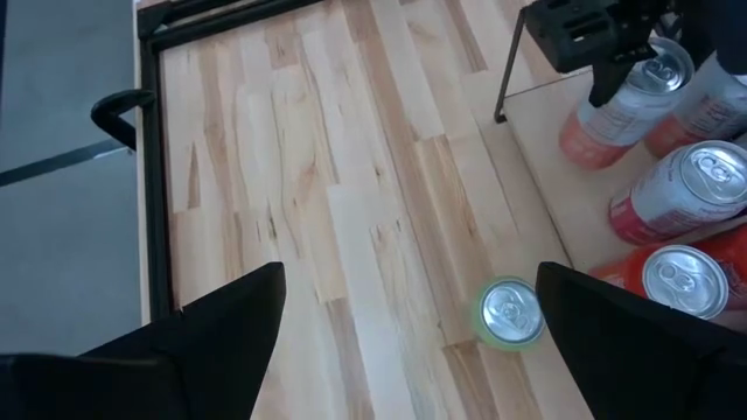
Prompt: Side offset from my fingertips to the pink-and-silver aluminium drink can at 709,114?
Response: 288 millimeters to the right, more or less.

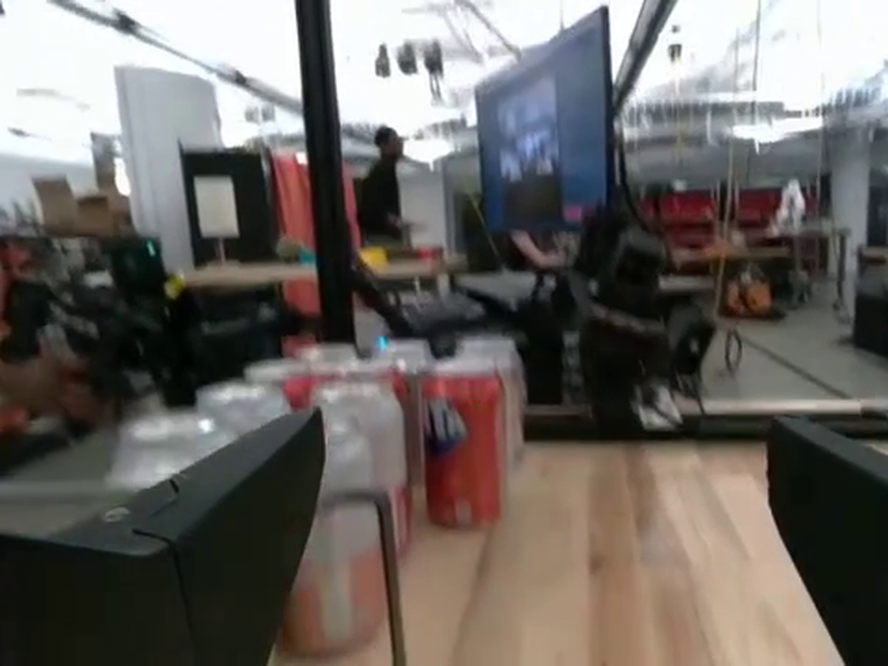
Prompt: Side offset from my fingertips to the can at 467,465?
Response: 33 millimeters to the left, more or less.

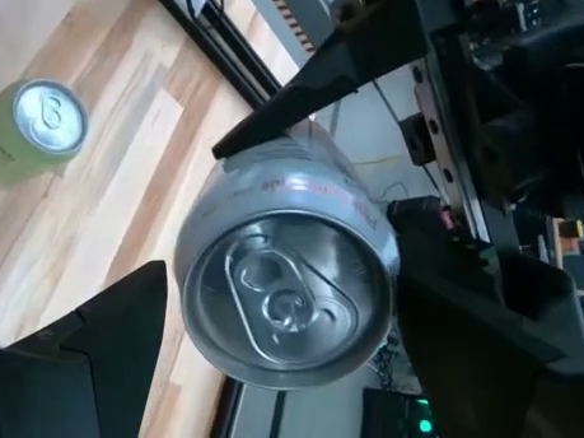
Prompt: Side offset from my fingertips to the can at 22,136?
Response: 168 millimeters to the left, more or less.

